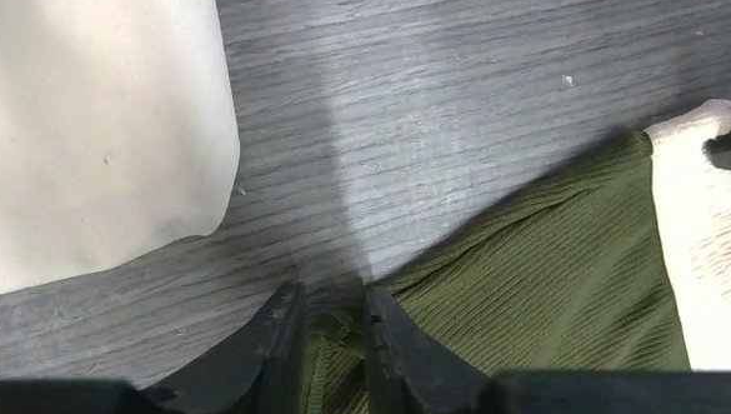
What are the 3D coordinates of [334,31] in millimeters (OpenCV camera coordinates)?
(-8, -43, 134)

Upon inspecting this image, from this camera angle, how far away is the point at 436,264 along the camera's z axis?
15.8 cm

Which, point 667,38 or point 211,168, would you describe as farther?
point 667,38

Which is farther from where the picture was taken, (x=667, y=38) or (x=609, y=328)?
(x=609, y=328)

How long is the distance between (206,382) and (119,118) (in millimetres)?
62

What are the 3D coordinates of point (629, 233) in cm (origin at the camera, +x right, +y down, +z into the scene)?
(8.2, 0.8, 17.2)

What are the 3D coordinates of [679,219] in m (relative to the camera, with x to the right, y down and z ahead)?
(0.099, 0.004, 0.175)

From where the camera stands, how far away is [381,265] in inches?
6.09

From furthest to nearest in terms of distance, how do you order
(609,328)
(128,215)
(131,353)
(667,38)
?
(609,328) > (667,38) > (131,353) > (128,215)

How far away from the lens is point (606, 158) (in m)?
0.164

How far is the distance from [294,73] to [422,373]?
8.3cm

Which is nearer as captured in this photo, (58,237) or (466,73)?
(58,237)

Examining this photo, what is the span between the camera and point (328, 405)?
6.24 inches

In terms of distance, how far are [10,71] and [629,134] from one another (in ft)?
0.535

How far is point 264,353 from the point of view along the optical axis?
0.291 feet

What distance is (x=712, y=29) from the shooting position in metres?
0.165

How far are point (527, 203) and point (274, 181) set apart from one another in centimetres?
7.4

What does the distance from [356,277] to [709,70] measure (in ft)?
0.407

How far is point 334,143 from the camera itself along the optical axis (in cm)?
14.2

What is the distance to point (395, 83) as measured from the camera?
0.142m

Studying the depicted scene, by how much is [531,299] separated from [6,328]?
148 millimetres

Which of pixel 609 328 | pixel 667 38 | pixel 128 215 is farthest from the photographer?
pixel 609 328

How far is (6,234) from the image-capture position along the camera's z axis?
11.7 cm
